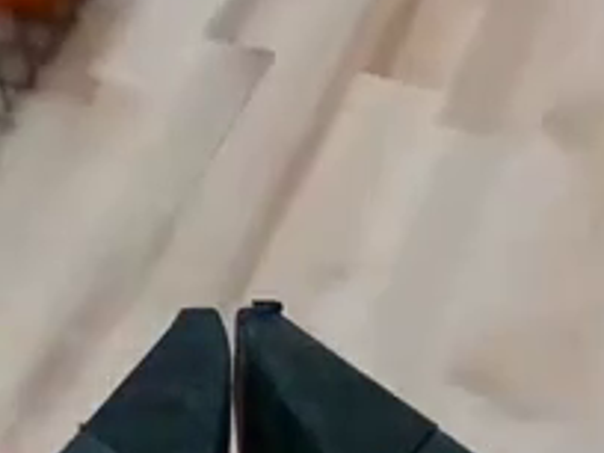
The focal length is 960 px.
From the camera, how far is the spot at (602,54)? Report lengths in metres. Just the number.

0.476

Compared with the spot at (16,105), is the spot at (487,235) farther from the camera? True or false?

False.

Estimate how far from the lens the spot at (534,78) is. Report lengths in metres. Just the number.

0.471

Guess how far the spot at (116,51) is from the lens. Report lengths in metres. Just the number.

0.502

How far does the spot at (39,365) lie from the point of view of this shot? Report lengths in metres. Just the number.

0.397

